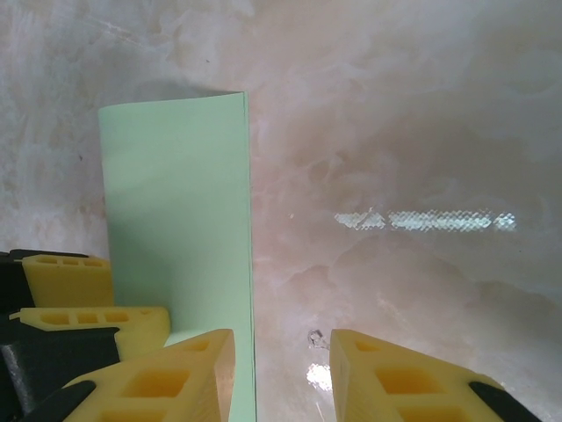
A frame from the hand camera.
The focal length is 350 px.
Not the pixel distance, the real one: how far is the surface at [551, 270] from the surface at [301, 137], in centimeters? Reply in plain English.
The direct distance between the surface at [551, 270] and the surface at [301, 137] works out to 9.2 cm.
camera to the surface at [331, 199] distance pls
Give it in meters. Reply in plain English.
In camera coordinates, the surface at [331, 199] has a depth of 0.132 m.
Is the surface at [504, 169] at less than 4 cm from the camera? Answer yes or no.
No
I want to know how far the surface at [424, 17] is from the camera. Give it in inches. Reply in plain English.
Along the camera's viewing axis, the surface at [424, 17] is 4.3 in out.
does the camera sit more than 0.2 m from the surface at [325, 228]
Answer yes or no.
No
